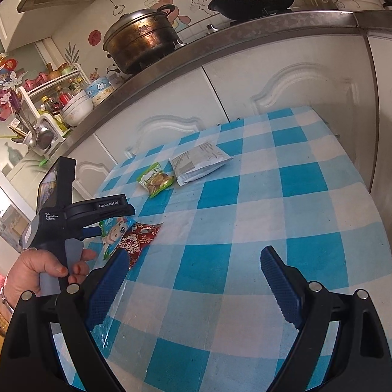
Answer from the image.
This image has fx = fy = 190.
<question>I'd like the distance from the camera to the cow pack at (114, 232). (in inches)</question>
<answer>approximately 11.0 in</answer>
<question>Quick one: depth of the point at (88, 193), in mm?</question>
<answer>approximately 807 mm</answer>
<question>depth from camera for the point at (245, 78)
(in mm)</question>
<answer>approximately 337 mm</answer>
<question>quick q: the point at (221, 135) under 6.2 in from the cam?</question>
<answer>no</answer>
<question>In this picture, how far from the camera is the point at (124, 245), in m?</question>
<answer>approximately 0.234 m</answer>
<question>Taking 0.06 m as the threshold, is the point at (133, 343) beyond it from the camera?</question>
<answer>yes</answer>
